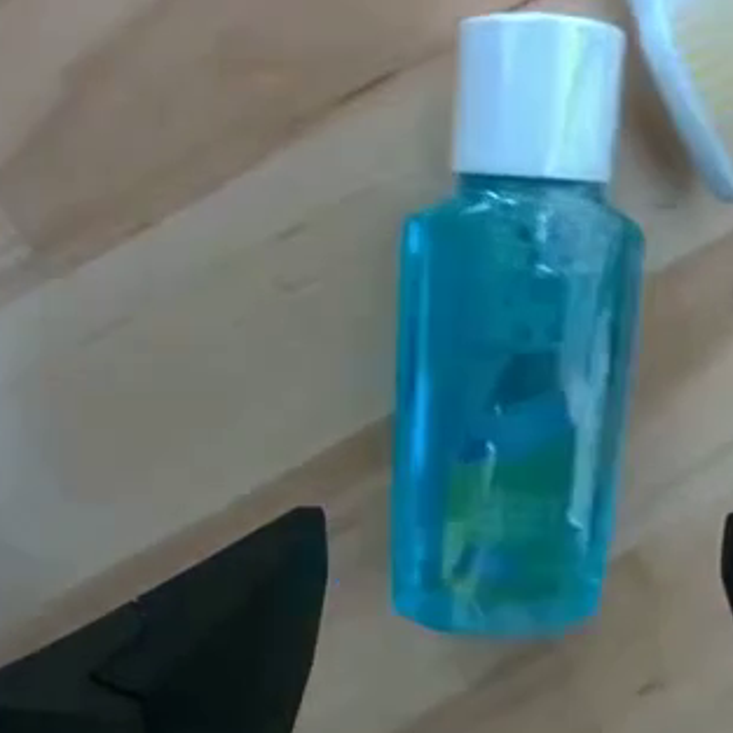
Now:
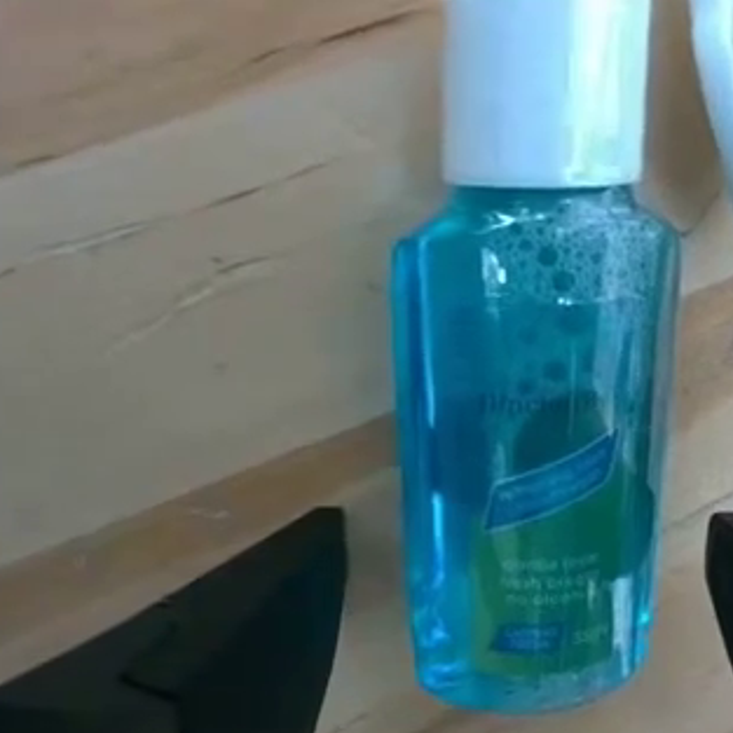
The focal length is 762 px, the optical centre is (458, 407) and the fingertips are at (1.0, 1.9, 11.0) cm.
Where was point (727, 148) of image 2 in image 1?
[684, 126]
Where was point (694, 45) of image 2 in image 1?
[643, 44]
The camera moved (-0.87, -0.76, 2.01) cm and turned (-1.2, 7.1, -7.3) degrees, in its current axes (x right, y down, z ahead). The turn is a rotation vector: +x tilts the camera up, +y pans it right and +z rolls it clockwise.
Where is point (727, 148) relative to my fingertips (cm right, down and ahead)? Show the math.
In image 1: (684, 126)
Lens distortion: small
Without the rotation = (684, 126) rotated by (1.2, -7.1, 7.3) degrees = (620, 141)
Shift in x = 620 − 727 = -107 px
Pixels from centre = 620 − 458 = 162 px
Depth = (focal length × move right − pixels from centre × move ahead) ÷ shift = (762 × (-0.87) − 162 × 2.01) ÷ (-107) = (-662.94 − 325.62) ÷ (-107) = -988.56 ÷ (-107) = 9.2 cm
Right of the camera = (x − centre x) × depth ÷ focal length = (727 − 458) × 9.2 ÷ 762 = 3.2 cm
Down from the camera = (y − centre y) × depth ÷ focal length = (148 − 407) × 9.2 ÷ 762 = -3.1 cm
From the fingertips = (right, down, depth) − fingertips = (3.2, -3.1, 9.2) − (1.0, 1.9, 11.0) = (2.2, -5.0, -1.8) cm
Between the fingers? no
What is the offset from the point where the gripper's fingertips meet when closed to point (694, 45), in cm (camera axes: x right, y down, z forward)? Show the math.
In image 1: (643, 44)
Lens distortion: small
Without the rotation = (643, 44) rotated by (1.2, -7.1, 7.3) degrees = (591, 54)
Shift in x = 591 − 694 = -103 px
Pixels from centre = 591 − 458 = 133 px
Depth = (focal length × move right − pixels from centre × move ahead) ÷ shift = (762 × (-0.87) − 133 × 2.01) ÷ (-103) = (-662.94 − 267.33) ÷ (-103) = -930.27 ÷ (-103) = 9.0 cm
Right of the camera = (x − centre x) × depth ÷ focal length = (694 − 458) × 9.0 ÷ 762 = 2.8 cm
Down from the camera = (y − centre y) × depth ÷ focal length = (45 − 407) × 9.0 ÷ 762 = -4.3 cm
From the fingertips = (right, down, depth) − fingertips = (2.8, -4.3, 9.0) − (1.0, 1.9, 11.0) = (1.8, -6.2, -2.0) cm
Between the fingers? no
